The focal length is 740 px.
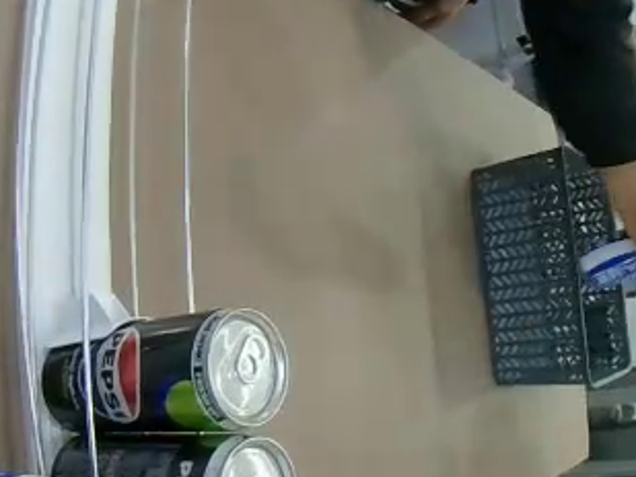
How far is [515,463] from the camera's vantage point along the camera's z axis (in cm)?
90.1

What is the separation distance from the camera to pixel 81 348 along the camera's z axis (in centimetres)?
38.5

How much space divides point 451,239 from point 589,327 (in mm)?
215

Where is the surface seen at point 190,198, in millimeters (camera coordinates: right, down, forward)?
(-92, -30, 533)

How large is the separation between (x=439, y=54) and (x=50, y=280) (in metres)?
0.620

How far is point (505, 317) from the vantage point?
0.887 m

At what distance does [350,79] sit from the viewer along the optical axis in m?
0.732

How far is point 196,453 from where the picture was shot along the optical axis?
0.325 m

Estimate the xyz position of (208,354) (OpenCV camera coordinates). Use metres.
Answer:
(-0.048, 0.050, 0.322)

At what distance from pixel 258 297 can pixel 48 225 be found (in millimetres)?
195

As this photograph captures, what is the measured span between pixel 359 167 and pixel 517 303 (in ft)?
0.975

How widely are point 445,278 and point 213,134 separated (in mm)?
365

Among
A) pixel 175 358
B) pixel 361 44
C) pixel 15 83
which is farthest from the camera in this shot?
pixel 361 44

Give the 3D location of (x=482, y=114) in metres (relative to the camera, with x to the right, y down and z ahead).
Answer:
(0.216, -0.171, 0.979)

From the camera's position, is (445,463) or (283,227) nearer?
(283,227)

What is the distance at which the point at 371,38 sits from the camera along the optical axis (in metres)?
0.773

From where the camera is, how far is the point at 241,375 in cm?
33.4

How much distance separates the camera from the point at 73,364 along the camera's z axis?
381 mm

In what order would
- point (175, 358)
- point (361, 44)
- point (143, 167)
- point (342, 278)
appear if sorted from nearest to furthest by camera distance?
point (175, 358)
point (143, 167)
point (342, 278)
point (361, 44)

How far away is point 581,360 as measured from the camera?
2.720ft

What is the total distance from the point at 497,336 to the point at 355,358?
0.300m

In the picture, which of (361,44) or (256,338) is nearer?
(256,338)

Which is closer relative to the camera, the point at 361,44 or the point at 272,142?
the point at 272,142
